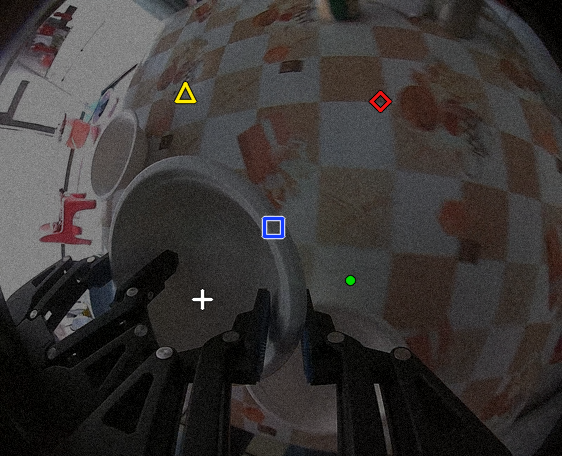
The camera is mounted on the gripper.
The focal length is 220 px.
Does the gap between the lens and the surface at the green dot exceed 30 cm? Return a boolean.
false
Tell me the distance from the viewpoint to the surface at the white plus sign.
approx. 13.8 cm
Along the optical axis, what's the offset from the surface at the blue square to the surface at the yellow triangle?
approx. 14.1 cm
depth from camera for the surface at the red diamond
approx. 15.6 cm
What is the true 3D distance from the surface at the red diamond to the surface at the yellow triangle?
approx. 24.5 cm
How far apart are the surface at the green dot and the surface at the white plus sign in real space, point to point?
approx. 11.7 cm
